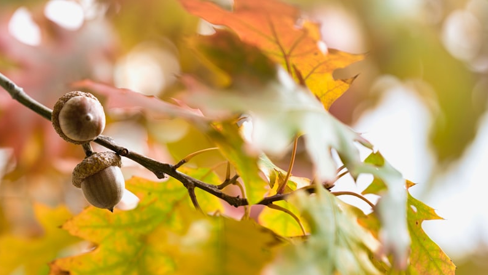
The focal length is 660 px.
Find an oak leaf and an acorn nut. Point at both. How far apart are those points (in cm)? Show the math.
Oak leaf: pixel (121, 256), depth: about 16.7 cm
Acorn nut: pixel (100, 179), depth: about 15.7 cm
Gap in the image plane: about 1.9 cm
Depth gap = 16.7 - 15.7 = 1.0 cm
Total distance = sqrt(gap in the image plane^2 + depth gap^2) = sqrt(1.9^2 + 1.0^2) = 2.1 cm
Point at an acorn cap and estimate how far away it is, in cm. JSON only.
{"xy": [78, 117], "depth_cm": 15.2}
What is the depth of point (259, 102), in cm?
13.0
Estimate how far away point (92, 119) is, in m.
0.15
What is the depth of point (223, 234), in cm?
13.8
